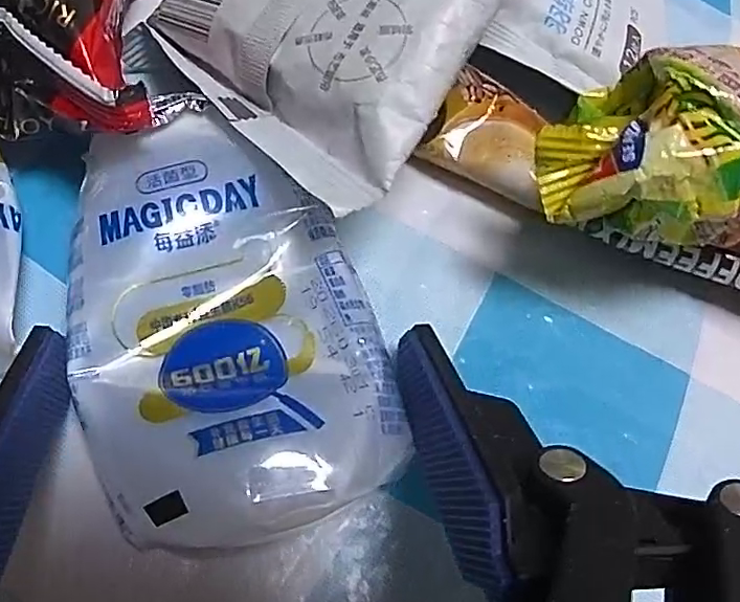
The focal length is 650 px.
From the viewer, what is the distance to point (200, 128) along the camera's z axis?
0.409ft

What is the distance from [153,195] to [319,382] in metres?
0.049

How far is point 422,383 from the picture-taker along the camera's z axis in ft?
0.357

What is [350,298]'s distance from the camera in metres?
0.121

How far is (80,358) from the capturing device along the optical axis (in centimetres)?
11.1

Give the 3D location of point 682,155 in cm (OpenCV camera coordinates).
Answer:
(5.7, -2.3, 10.5)

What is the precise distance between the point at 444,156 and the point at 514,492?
0.090 metres

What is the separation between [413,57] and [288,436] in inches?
2.82

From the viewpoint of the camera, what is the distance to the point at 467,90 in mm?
147

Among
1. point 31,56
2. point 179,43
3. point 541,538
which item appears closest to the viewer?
point 541,538

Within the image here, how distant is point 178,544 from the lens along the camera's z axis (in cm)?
10.5

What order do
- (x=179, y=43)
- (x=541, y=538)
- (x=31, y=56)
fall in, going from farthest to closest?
(x=179, y=43), (x=31, y=56), (x=541, y=538)

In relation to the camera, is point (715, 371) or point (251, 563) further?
point (715, 371)

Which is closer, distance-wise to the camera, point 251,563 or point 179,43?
point 251,563

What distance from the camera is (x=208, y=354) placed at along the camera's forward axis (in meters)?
0.110

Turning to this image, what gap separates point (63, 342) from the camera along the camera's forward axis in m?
0.111

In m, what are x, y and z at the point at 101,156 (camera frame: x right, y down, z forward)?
(-0.056, -0.029, 0.124)

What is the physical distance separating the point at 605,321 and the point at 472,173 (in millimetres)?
47

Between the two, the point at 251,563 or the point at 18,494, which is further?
the point at 251,563

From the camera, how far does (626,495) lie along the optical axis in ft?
0.253

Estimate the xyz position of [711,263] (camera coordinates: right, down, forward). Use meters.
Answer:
(0.083, -0.005, 0.140)

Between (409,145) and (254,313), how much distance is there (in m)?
0.041
